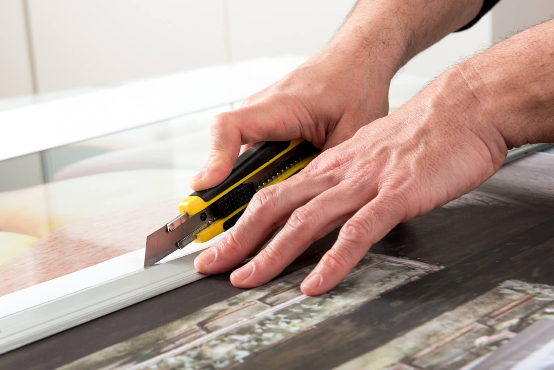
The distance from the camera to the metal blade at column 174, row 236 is 19.2 inches.
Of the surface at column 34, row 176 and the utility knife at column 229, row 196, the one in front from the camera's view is the utility knife at column 229, row 196.
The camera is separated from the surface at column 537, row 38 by 19.6 inches.
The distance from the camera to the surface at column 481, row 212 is 20.6 inches.
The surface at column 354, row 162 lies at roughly 19.8 inches from the camera.
